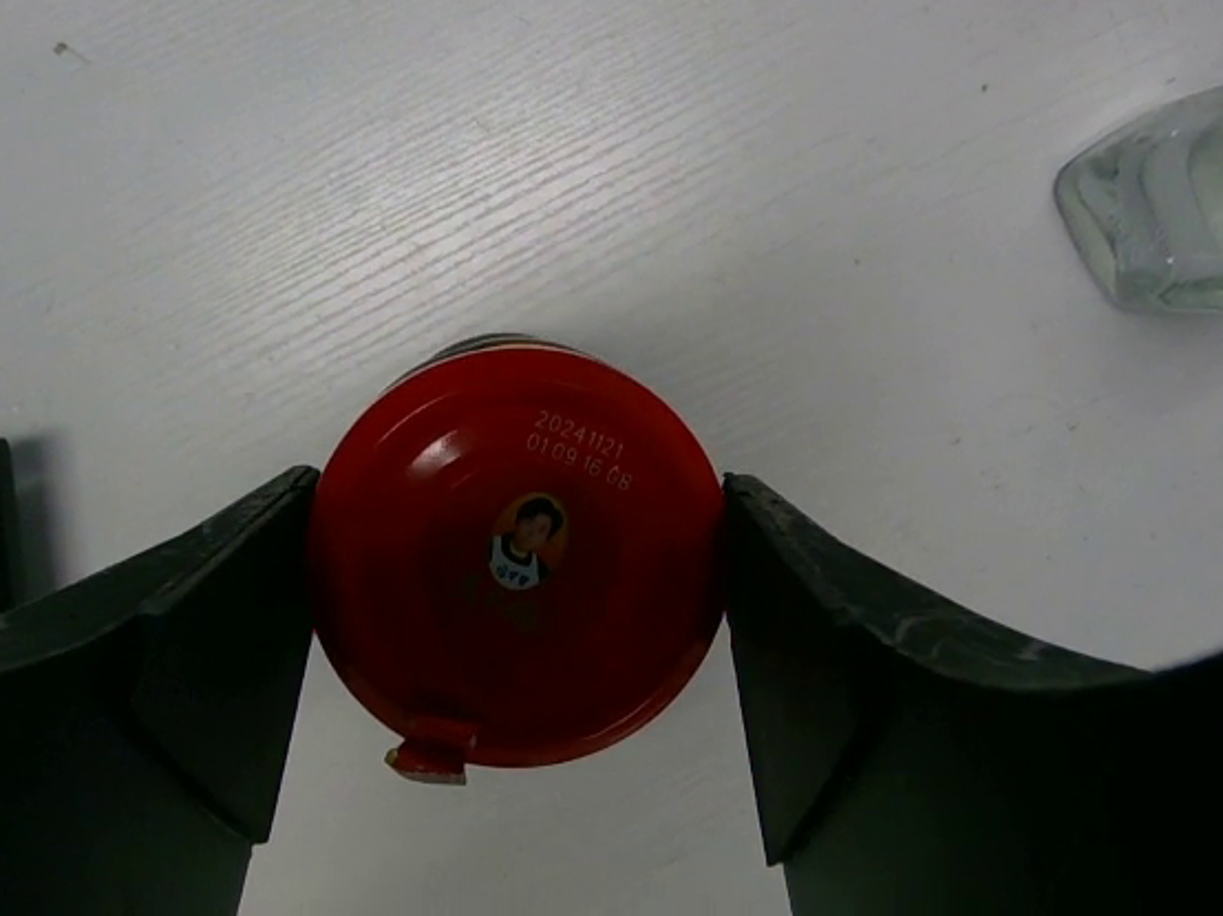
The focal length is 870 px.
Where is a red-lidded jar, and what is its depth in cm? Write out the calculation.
Location: (515, 586)
Endpoints: (333, 659), (700, 448)
Apparent size = √((700 - 333)² + (659 - 448)²) = 423 px
Actual size ≈ 6.2 cm
Distance = focal length × actual size / apparent size = 870 × 6.2 / 423 = 12.8 cm
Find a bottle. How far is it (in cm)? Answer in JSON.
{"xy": [1168, 204], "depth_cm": 24.9}
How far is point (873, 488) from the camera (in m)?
0.284
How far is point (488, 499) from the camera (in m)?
0.124
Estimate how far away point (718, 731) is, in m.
0.292
